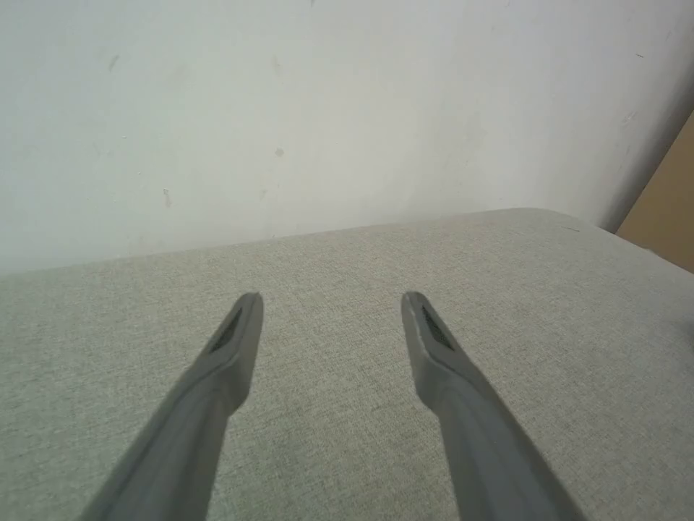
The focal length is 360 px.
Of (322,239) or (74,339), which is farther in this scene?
(322,239)

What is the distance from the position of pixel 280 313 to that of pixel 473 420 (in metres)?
0.186

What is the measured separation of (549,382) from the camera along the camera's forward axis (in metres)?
0.211

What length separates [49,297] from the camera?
0.235 m

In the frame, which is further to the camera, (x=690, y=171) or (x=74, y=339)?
(x=690, y=171)

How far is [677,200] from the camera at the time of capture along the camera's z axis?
0.724m

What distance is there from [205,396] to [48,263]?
1.365ft

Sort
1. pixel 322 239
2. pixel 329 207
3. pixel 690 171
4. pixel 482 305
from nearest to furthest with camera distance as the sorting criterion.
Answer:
pixel 482 305
pixel 322 239
pixel 329 207
pixel 690 171

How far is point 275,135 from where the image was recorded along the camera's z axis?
407 mm

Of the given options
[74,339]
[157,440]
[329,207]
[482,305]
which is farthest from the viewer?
[329,207]

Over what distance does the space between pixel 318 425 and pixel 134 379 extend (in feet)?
0.322

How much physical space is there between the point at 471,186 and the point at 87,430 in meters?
0.604

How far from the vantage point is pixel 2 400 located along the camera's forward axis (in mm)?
164

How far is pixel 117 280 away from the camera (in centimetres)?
25.9

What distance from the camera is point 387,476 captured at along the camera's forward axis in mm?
154

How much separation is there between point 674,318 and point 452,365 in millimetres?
324

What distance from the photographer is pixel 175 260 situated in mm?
293

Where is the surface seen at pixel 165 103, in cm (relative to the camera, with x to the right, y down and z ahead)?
(-17.6, -15.2, 33.8)

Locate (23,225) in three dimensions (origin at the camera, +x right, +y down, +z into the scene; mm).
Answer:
(-319, -34, 339)

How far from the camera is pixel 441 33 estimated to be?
0.428 meters

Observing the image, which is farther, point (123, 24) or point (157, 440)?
point (123, 24)

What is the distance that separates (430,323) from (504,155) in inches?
24.20

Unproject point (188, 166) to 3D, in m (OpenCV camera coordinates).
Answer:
(-0.172, -0.101, 0.382)
